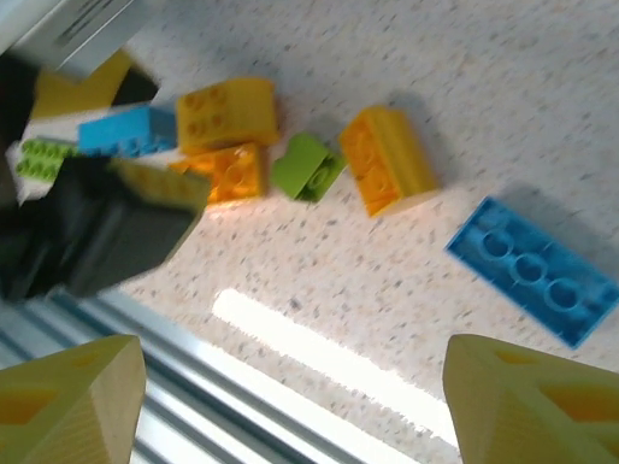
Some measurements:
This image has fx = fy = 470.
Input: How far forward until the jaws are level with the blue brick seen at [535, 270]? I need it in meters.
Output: 0.095 meters
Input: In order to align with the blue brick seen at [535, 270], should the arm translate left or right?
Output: right
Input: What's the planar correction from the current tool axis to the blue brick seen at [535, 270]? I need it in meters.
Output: 0.104 meters right, then 0.050 meters down
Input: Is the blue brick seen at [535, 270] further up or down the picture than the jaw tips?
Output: up
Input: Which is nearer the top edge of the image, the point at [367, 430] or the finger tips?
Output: the finger tips
